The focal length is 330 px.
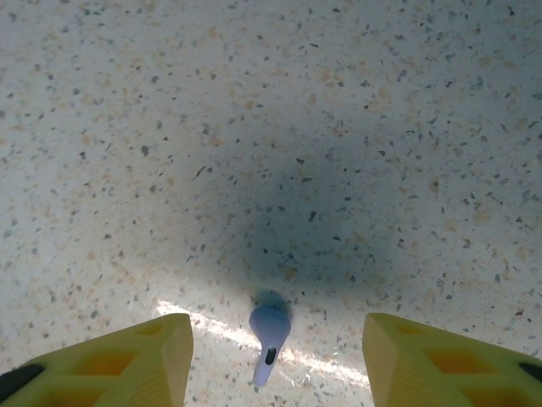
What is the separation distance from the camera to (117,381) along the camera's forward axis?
5.9cm

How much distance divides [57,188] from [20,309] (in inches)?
2.25

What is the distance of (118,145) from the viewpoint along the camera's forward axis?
136 millimetres

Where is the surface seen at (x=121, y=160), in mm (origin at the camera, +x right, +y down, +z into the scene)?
(-62, -19, 137)

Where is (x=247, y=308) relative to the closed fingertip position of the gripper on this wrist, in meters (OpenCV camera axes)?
(-0.011, 0.006, 0.042)

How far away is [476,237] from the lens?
0.123 metres

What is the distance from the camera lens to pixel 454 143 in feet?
0.400

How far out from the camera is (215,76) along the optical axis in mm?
130

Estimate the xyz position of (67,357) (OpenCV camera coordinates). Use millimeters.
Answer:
(-42, 31, 67)

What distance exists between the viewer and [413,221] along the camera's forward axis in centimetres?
12.5

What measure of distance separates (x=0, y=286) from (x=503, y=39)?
227 mm

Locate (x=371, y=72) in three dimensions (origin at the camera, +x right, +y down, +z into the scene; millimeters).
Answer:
(37, -50, 124)

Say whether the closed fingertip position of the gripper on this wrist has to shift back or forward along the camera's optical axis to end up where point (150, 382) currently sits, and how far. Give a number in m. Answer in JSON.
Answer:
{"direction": "back", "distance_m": 0.027}

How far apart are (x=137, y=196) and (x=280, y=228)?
0.061 metres

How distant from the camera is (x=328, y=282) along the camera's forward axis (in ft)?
0.427

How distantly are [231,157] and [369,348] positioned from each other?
8.3cm

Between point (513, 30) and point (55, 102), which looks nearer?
point (513, 30)

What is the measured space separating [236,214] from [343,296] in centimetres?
5.3

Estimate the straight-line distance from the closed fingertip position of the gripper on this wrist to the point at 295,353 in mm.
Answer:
48

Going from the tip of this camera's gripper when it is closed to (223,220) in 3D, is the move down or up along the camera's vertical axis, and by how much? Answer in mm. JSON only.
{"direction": "up", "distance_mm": 29}

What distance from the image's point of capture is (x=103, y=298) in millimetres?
141

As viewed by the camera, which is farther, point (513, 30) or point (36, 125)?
point (36, 125)

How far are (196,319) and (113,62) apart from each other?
11.1cm

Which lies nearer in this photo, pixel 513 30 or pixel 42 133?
pixel 513 30

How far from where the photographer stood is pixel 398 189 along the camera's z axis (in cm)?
12.5
